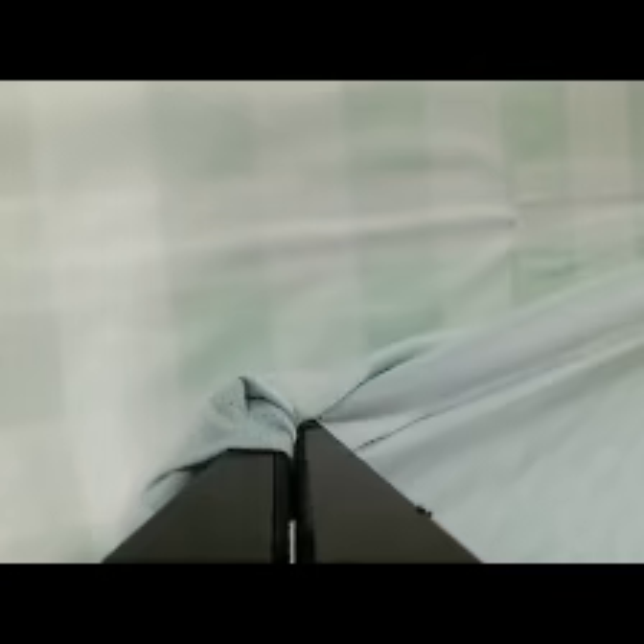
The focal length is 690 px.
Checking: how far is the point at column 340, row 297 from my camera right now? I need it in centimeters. 27.4
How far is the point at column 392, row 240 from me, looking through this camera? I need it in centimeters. 28.3
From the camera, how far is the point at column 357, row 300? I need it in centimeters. 27.8
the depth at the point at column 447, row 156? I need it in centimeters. 29.2
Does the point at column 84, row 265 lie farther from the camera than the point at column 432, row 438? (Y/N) N
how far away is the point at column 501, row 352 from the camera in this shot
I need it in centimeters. 30.2
